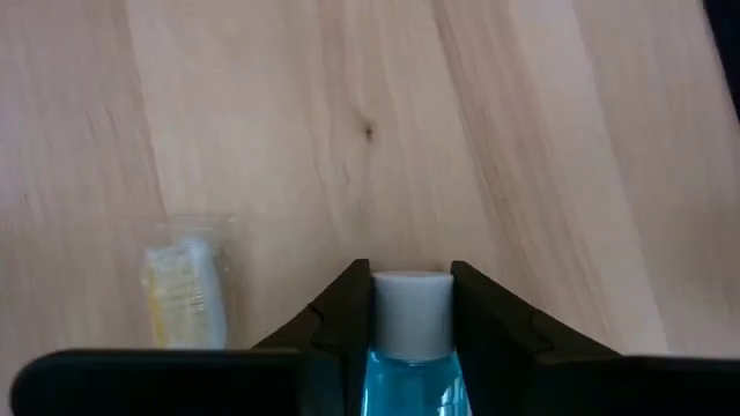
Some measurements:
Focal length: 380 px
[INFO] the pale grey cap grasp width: 0.7 in
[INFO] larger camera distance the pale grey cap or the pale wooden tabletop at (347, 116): the pale wooden tabletop
